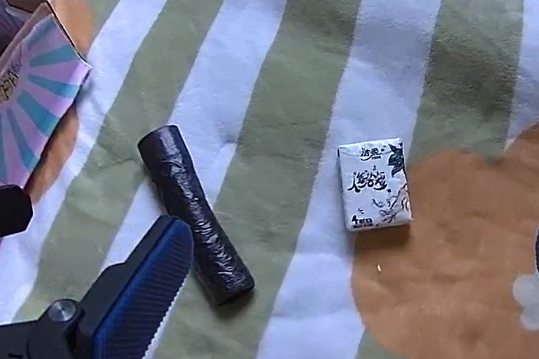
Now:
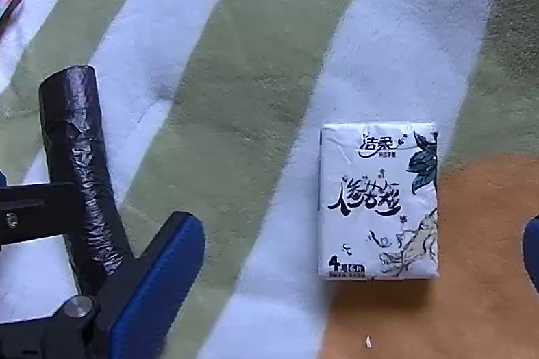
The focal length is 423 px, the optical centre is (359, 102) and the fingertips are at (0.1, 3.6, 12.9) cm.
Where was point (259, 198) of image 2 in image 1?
[304, 193]
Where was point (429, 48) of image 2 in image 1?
[393, 96]
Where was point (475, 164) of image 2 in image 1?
[426, 158]
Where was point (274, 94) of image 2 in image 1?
[304, 132]
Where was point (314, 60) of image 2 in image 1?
[327, 110]
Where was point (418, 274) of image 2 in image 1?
[401, 220]
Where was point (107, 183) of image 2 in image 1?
[204, 198]
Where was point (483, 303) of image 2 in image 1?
[441, 236]
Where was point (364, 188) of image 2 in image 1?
[366, 177]
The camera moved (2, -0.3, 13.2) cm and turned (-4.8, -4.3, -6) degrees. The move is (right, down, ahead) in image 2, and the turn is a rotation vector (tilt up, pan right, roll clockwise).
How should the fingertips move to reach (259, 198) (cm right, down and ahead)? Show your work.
Same point in image 1: (304, 193)
Lens distortion: small
With the camera's turn undone = (304, 193) rotated by (4.8, 4.3, 6) degrees = (329, 152)
Disparity in x = 329 - 259 = 70 px
Pixels from centre = 329 - 359 = -30 px
Depth = (focal length × move right - pixels from centre × move ahead) / disparity = (423 × 2 - (-30) × 13.2) / 70 = (846 - (-396)) / 70 = 1242 / 70 = 17.7 cm
Right of the camera ≈ -4.4 cm
Down from the camera ≈ 4.2 cm
From the fingertips = (right, down, depth) - fingertips = (-4.4, 4.2, 17.7) - (0.1, 3.6, 12.9) = (-4.5, 0.6, 4.8) cm
Between the fingers? no
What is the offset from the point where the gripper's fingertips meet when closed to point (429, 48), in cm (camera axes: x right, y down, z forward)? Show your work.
Same point in image 1: (393, 96)
Lens distortion: too large to triangulate
Depth by eye ≈ 18.3 cm
Right of the camera = (x - centre x) × depth / focal length = (429 - 359) × 18.3 / 423 = 3.0 cm
Down from the camera = (y - centre y) × depth / focal length = (48 - 102) × 18.3 / 423 = -2.3 cm
From the fingertips = (right, down, depth) - fingertips = (3.0, -2.3, 18.3) - (0.1, 3.6, 12.9) = (2.9, -5.9, 5.4) cm
Between the fingers? no
